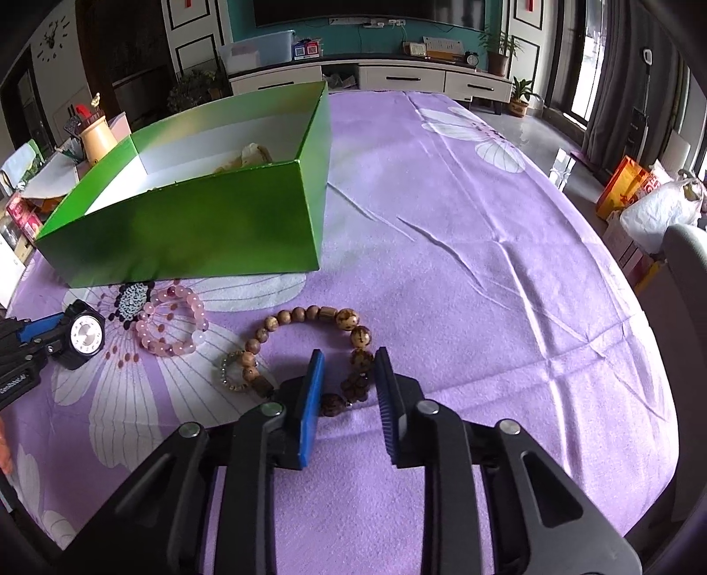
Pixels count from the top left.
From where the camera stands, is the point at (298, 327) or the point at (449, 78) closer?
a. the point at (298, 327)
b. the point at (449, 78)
a

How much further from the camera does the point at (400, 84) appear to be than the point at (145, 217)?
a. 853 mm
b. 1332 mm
b

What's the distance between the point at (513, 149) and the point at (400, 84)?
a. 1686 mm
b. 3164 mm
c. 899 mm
a

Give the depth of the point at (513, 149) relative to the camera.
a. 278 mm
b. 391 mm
a

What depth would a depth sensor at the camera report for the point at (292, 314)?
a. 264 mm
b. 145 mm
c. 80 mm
b

